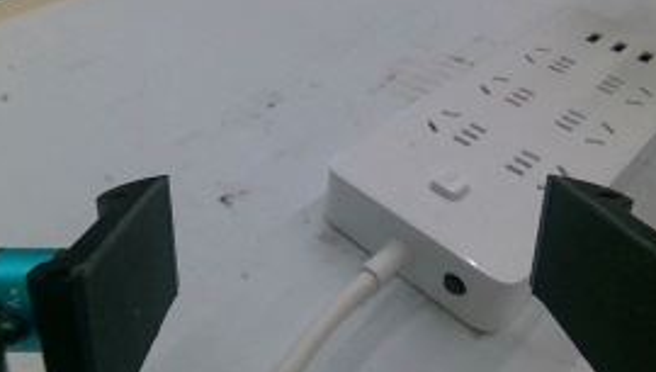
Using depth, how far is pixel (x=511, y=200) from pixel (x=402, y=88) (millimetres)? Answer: 126 millimetres
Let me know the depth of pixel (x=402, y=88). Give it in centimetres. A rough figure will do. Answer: 31 centimetres
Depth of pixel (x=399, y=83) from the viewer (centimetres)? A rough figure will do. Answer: 31 centimetres
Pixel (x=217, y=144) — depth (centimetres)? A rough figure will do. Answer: 26 centimetres
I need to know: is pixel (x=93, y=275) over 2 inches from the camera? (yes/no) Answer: yes
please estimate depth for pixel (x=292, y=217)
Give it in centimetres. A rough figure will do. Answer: 23 centimetres
